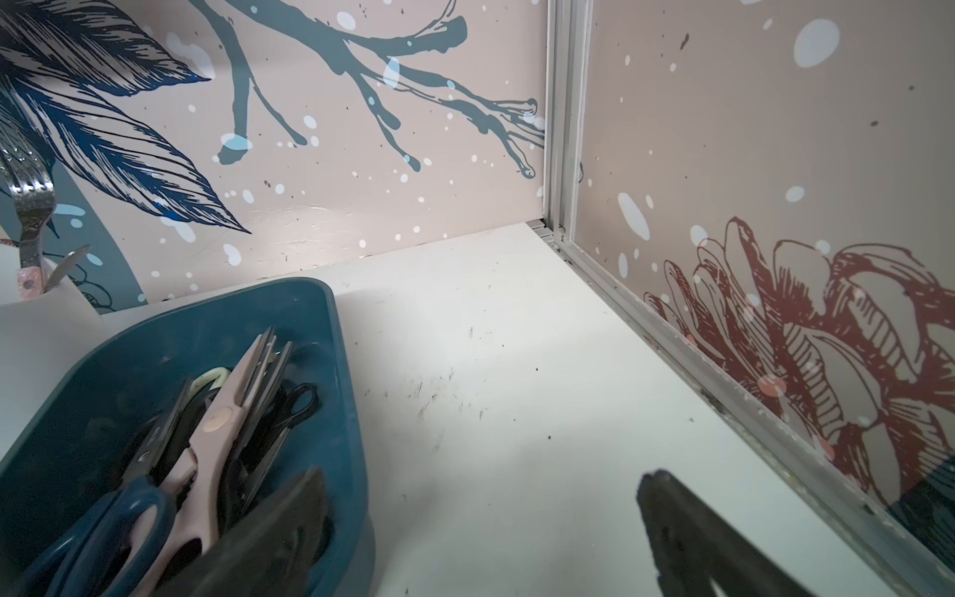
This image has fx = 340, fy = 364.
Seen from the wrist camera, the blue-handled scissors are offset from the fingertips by 173mm left.
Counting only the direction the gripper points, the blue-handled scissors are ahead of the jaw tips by 22mm.
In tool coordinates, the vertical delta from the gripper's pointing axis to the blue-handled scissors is 71mm down.
